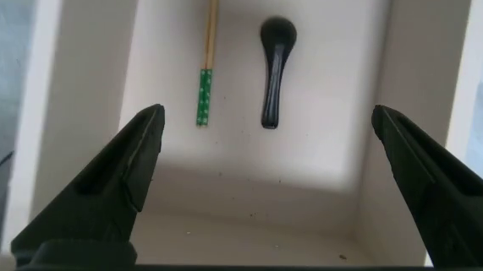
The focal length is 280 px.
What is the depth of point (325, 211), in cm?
36.5
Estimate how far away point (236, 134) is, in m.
0.363
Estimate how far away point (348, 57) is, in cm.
35.6
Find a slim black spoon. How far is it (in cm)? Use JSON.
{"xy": [273, 74], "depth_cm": 34.3}
